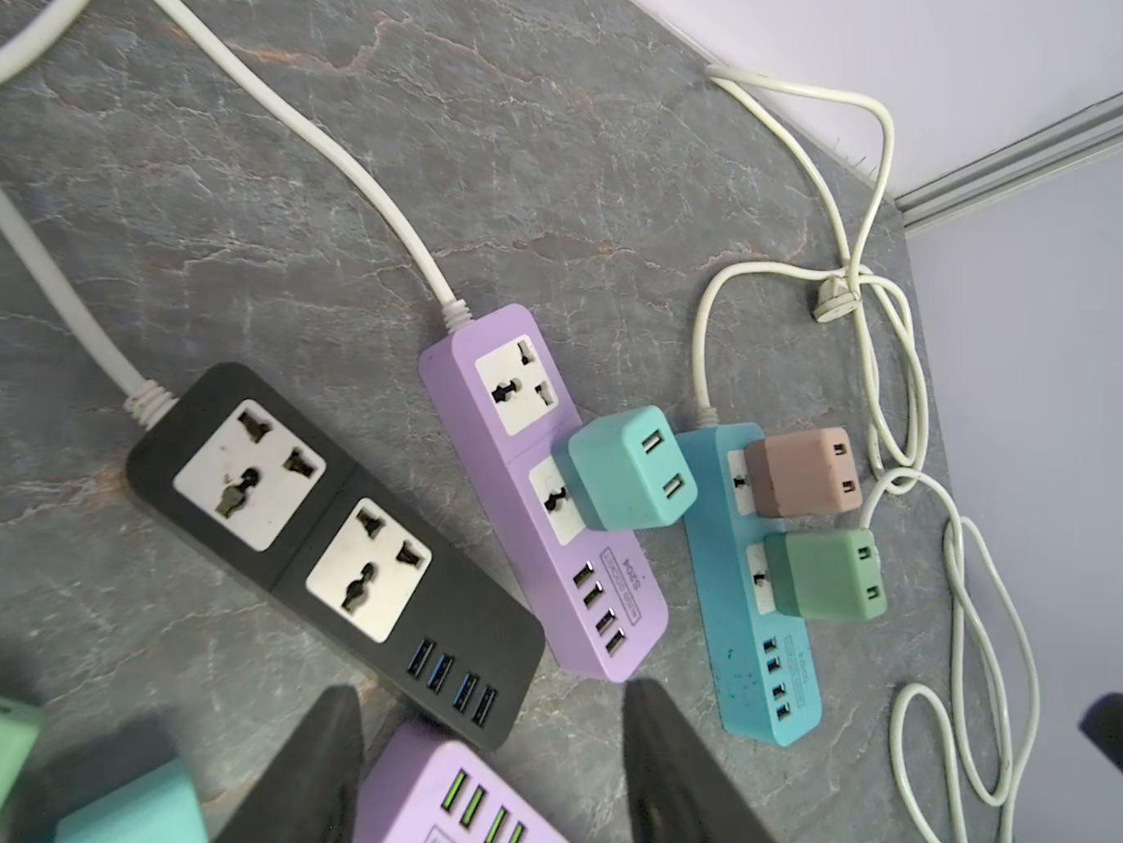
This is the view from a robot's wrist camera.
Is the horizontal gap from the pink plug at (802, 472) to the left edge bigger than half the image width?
Yes
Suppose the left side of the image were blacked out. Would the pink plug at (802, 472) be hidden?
No
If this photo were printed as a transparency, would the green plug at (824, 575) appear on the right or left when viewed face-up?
Right
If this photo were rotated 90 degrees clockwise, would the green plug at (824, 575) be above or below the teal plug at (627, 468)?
Below
